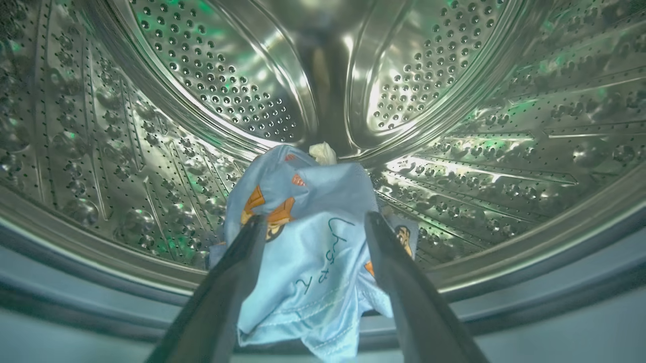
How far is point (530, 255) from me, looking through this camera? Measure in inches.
About 5.5 in.
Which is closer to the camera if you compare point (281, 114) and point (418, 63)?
Point (418, 63).
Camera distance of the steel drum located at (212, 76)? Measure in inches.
About 13.3 in.
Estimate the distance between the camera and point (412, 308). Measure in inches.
About 2.5 in.
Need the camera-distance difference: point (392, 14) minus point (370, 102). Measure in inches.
About -3.1 in.
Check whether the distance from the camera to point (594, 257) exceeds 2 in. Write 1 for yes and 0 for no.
1
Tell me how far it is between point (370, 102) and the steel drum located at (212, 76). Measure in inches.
About 8.9 in.
